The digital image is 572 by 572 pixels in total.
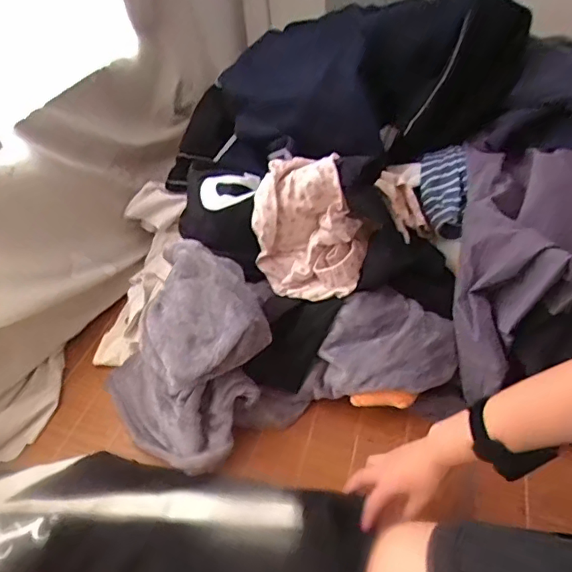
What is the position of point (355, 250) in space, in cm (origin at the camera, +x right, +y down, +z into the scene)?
(10.5, -5.4, 77.3)

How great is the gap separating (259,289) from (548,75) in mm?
549

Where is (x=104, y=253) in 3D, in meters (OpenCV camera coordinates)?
(-0.346, -0.061, 0.971)

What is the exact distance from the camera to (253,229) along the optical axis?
0.779 metres

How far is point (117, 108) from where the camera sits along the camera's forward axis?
1089mm

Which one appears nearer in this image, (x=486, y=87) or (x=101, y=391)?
(x=101, y=391)

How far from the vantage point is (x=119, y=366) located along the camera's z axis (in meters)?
0.881

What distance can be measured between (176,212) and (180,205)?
0.017 meters

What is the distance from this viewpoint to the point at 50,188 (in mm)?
857

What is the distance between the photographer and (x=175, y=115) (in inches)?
47.87

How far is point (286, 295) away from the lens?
31.00 inches

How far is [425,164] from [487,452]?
1.616 ft

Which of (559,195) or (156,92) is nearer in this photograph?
(559,195)

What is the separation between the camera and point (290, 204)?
0.760m

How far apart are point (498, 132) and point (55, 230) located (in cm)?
75.4

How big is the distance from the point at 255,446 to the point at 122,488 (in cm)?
18.7

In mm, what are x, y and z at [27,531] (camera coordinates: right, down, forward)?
(-323, 307, 637)

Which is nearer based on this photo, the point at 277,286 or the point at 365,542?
the point at 365,542

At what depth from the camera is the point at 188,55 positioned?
1.205m

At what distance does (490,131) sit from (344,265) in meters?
0.331

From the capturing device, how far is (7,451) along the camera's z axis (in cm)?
75.0

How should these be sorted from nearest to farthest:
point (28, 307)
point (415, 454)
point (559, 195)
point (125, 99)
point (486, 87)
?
point (415, 454), point (559, 195), point (28, 307), point (486, 87), point (125, 99)

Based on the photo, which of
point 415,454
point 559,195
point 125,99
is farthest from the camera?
point 125,99
